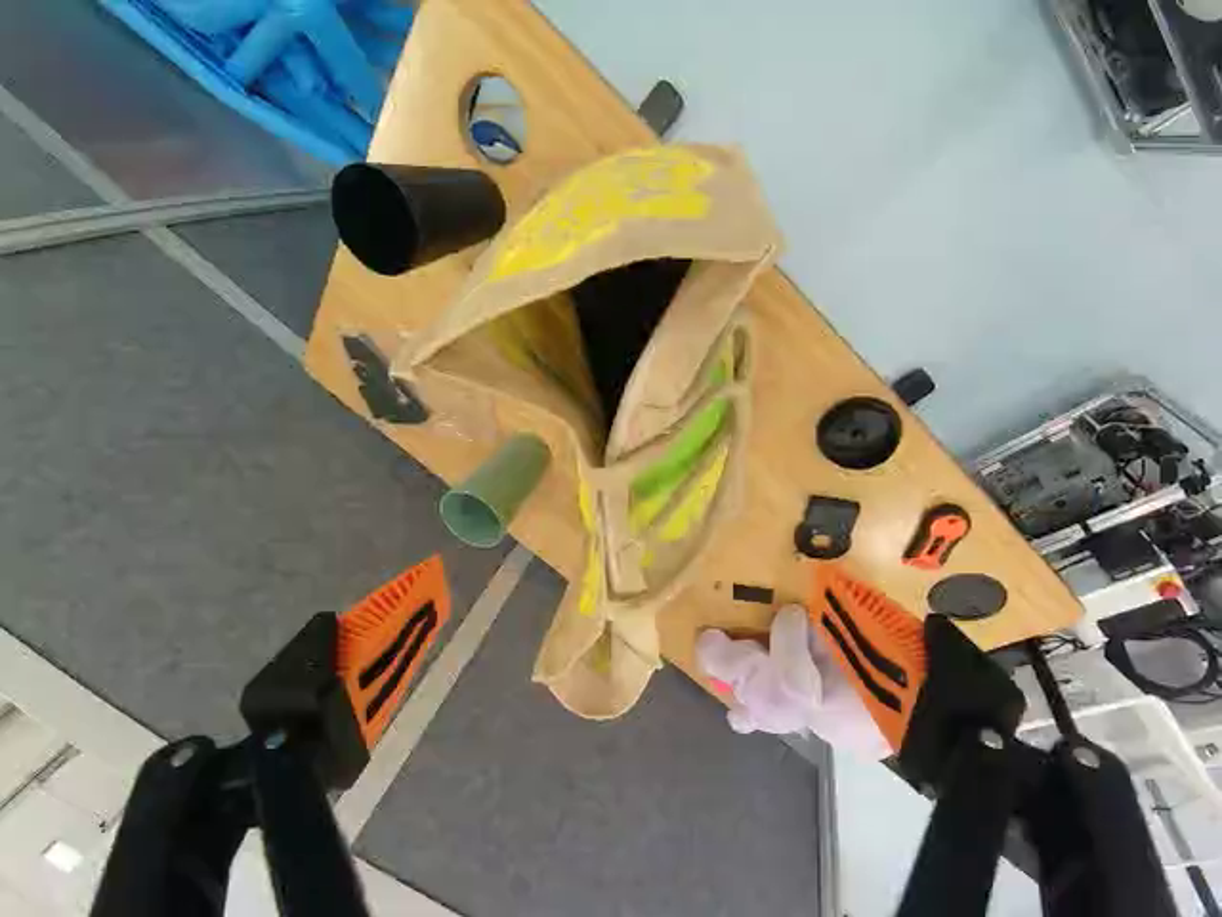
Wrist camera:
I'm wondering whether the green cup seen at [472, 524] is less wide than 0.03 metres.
No.
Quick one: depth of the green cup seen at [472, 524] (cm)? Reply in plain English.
In this image, the depth of the green cup seen at [472, 524] is roughly 62.1 centimetres.
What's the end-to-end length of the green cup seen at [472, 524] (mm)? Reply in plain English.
In the real world, the longest dimension of the green cup seen at [472, 524] is about 183 millimetres.
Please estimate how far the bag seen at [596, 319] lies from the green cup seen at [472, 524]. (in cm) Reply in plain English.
The green cup seen at [472, 524] lies at a distance from the bag seen at [596, 319] of about 31.7 centimetres.
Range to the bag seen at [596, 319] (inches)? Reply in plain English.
The z-distance from the camera to the bag seen at [596, 319] is 20.9 inches.
